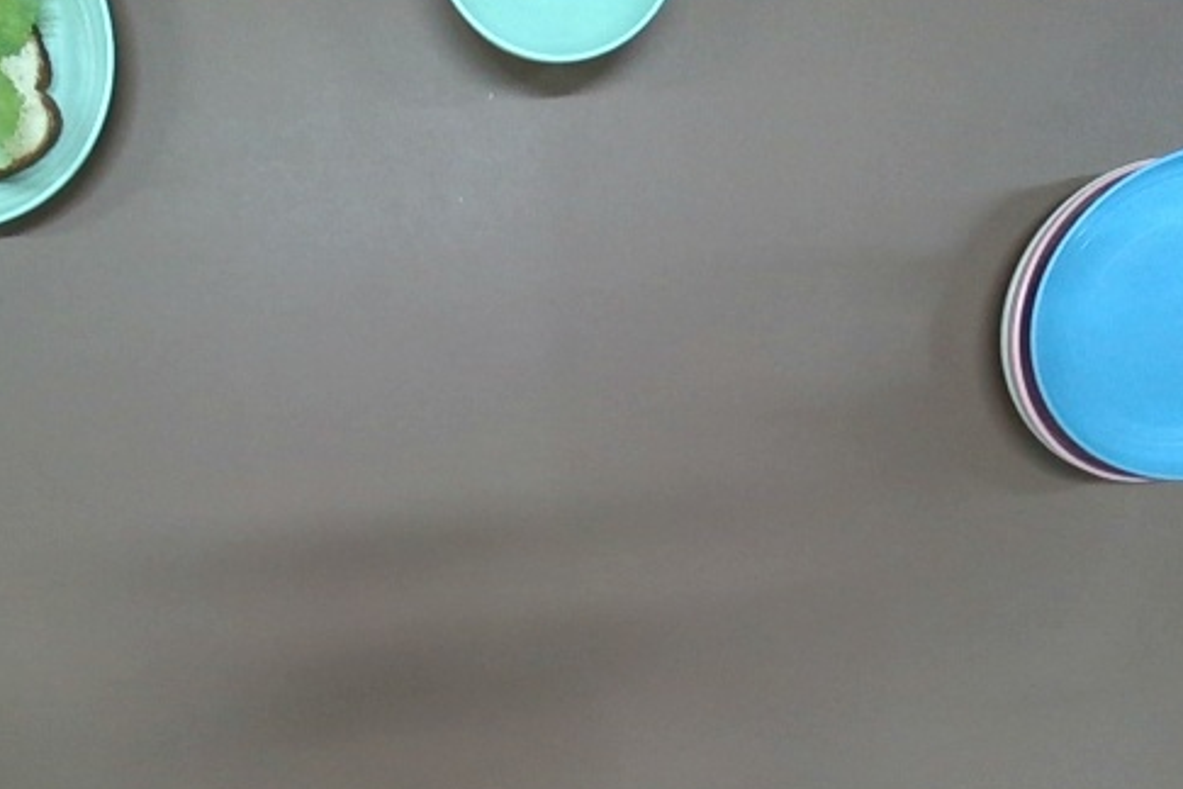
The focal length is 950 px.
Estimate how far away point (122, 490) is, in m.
0.582
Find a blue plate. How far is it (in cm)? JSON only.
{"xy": [1159, 295], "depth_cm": 59.5}
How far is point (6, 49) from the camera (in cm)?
50.7
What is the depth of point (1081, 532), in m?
0.640
